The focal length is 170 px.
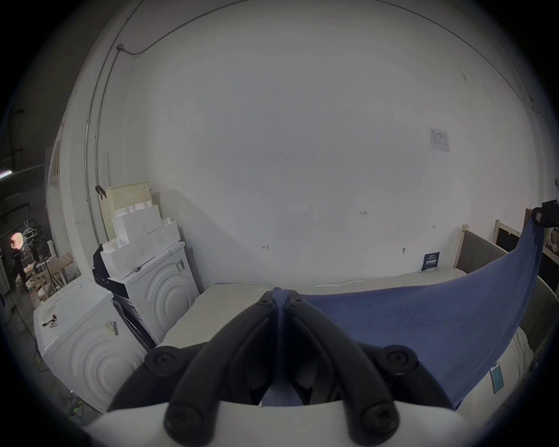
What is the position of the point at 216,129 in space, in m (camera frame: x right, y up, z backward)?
(-0.419, 0.633, -0.937)

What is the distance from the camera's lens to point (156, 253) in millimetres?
850

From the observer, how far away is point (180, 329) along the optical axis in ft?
2.223

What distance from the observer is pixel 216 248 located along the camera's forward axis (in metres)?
1.170

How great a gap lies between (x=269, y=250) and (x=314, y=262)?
1.019 feet

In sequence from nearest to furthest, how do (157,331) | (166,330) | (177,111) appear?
(157,331) → (166,330) → (177,111)

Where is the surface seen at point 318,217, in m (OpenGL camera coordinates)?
(0.237, 0.040, -0.997)

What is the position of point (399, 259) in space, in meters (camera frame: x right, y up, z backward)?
(0.859, -0.251, -0.974)

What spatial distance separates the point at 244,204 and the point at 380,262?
101.1 centimetres

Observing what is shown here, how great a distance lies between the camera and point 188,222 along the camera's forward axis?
115.7cm

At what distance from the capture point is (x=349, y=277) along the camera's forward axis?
3.481ft

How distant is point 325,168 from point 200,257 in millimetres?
1121

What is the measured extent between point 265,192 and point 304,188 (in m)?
0.234

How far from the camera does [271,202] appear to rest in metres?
1.017

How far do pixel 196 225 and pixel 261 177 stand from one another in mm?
621

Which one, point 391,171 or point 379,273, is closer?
point 391,171

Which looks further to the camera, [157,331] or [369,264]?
[369,264]

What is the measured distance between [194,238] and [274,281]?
0.699 meters

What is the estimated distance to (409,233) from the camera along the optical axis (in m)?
0.920

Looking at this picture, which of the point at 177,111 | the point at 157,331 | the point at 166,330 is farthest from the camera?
the point at 177,111

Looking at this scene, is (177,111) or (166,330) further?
(177,111)

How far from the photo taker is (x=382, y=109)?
0.747m

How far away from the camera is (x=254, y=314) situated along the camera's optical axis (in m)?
0.081
